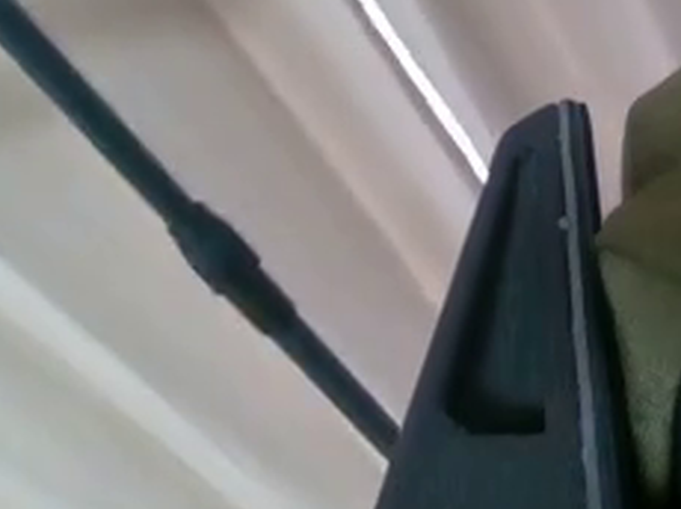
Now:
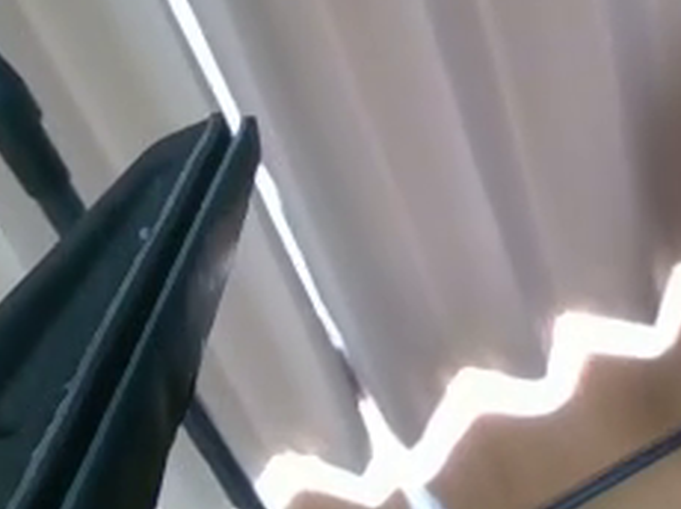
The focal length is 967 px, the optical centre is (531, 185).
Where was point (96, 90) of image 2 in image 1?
[347, 151]
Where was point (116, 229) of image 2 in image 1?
on the gripper
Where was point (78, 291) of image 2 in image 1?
on the gripper
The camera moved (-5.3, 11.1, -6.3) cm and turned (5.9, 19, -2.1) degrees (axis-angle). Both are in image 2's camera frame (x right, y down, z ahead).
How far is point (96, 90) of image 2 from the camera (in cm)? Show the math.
In image 1: (347, 151)
Lens distortion: small
Corrected for the turn = (347, 151) rotated by (-5.9, -19, 2.1) degrees = (-23, 240)
Shift in y = 240 - 90 = 150 px
Pixels from centre = 240 - 185 = 55 px
Depth = (focal length * move down - pixels from centre * move ahead) / shift = (967 * 11.1 - 55 * (-6.3)) / 150 = (10733.7 - (-346.5)) / 150 = 11080.2 / 150 = 73.9 cm
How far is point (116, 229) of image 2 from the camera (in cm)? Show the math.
In image 1: it moves with the camera, so can't triangulate
Estimated depth ≈ 12.6 cm
